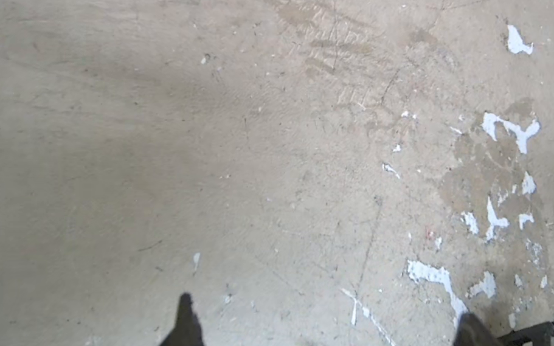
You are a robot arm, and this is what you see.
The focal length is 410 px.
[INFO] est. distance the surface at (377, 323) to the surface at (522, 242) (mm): 121
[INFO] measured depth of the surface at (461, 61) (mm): 245
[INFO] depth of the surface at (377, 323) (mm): 205
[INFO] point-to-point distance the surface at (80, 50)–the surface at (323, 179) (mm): 113
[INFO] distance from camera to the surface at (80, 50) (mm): 162
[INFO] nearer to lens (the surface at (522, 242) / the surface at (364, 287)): surface at (364, 287)
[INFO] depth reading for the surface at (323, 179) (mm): 199
